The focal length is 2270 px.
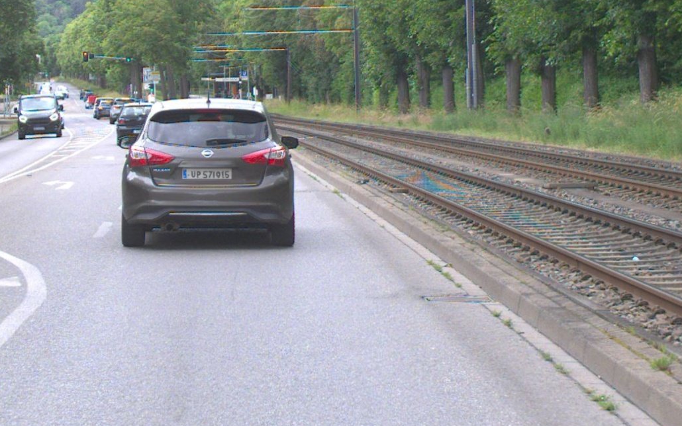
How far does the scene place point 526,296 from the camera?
54.2 feet

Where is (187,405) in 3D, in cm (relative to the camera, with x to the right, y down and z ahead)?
(-76, 95, 1126)

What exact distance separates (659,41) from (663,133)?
15387 mm

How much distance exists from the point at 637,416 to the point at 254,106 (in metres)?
12.1

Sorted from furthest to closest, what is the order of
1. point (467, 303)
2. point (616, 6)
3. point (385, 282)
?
point (616, 6) > point (385, 282) > point (467, 303)

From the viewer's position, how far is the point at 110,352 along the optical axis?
44.9 ft

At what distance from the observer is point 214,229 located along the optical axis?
22.9 meters

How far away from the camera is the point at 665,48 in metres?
66.4

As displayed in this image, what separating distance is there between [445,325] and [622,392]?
11.2 ft

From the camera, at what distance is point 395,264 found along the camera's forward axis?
20486 mm

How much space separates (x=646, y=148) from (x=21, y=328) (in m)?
39.0

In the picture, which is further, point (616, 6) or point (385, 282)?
point (616, 6)

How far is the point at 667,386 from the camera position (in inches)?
442

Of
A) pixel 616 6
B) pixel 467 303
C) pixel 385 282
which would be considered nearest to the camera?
pixel 467 303

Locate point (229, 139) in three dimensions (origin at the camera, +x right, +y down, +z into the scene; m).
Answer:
(-1.09, -0.71, 22.12)

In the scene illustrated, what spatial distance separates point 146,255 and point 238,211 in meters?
0.98

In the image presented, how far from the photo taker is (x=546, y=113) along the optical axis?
77248 millimetres

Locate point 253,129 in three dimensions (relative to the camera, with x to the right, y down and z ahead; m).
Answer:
(-0.88, -0.84, 22.86)

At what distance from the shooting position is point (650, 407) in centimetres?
1135

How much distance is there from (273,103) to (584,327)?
375 inches

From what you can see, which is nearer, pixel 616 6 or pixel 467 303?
pixel 467 303

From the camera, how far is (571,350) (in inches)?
547
